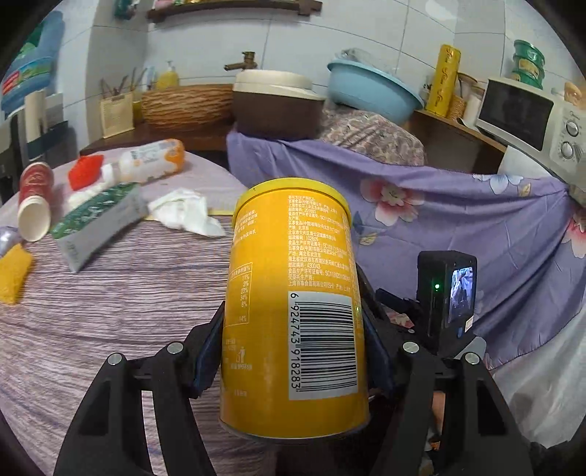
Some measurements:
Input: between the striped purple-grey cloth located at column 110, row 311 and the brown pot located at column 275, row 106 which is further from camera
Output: The brown pot.
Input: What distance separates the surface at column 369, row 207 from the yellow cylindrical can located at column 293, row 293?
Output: 50.3 cm.
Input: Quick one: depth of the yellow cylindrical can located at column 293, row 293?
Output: 8.2 cm.
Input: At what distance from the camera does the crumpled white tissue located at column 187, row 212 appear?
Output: 22.1 cm.
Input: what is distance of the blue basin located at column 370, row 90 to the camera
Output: 50.8 cm.
